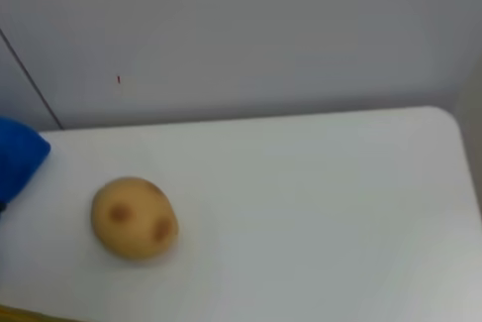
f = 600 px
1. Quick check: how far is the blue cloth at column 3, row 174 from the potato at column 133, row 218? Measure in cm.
13.0
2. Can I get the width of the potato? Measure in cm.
7.1
